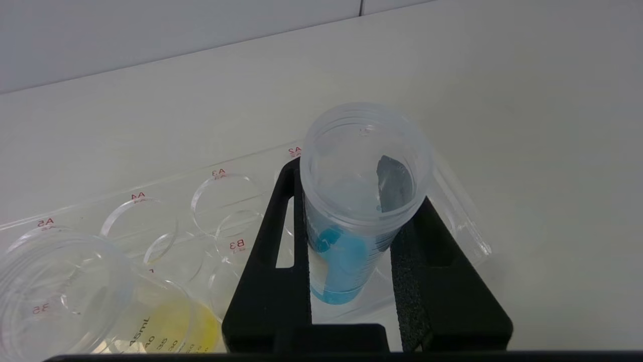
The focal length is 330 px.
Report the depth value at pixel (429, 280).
7.4 centimetres.
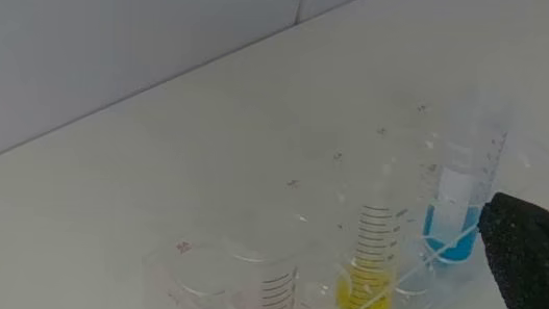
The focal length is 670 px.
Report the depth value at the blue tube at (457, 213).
37.5 centimetres.
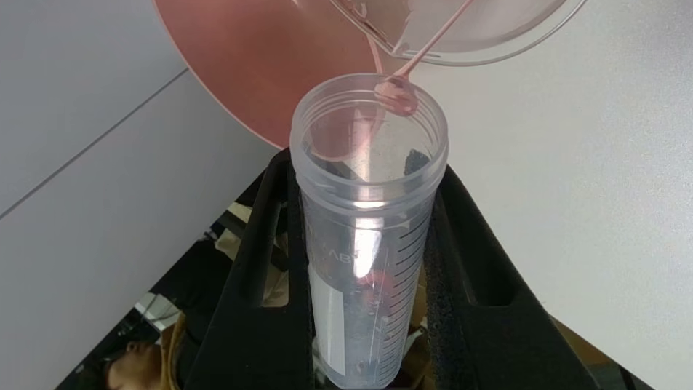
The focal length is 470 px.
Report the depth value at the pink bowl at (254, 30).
28.5 centimetres.
